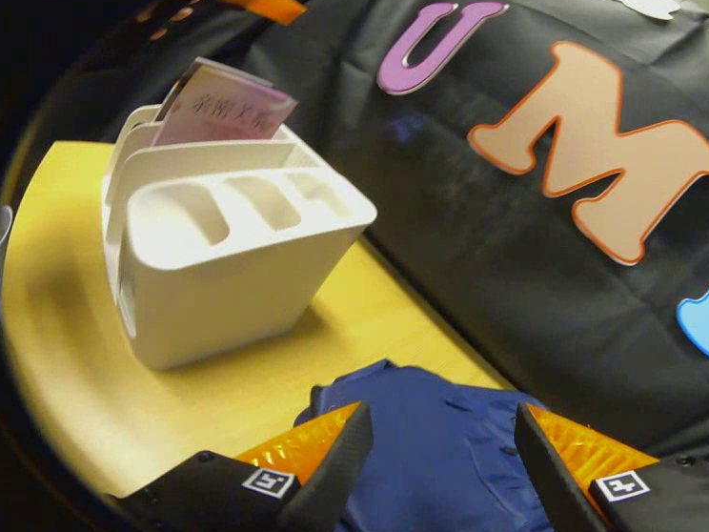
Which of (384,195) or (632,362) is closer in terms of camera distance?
(632,362)

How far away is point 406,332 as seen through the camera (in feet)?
1.741

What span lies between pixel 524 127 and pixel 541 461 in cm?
50.6

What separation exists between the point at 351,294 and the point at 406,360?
157 millimetres

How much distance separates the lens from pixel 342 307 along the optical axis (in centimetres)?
48.1

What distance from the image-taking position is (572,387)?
0.442 metres

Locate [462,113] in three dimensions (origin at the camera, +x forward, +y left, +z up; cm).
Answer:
(47.2, -17.2, 31.9)

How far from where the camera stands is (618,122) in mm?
285

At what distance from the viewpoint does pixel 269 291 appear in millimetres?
276

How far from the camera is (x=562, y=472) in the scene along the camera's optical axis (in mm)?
58

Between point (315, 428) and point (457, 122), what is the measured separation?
56.2 cm

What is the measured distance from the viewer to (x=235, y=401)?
0.258 m

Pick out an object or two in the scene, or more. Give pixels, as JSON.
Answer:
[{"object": "white bookshelf", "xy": [225, 250]}, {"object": "blue schoolbag", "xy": [439, 488]}, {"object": "yellow table", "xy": [130, 401]}]

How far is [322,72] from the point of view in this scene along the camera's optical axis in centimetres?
57.3

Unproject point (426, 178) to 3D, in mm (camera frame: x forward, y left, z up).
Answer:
(561, -131, 193)

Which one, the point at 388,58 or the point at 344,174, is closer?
the point at 388,58

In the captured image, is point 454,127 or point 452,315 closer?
point 454,127

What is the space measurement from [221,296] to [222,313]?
0.095ft
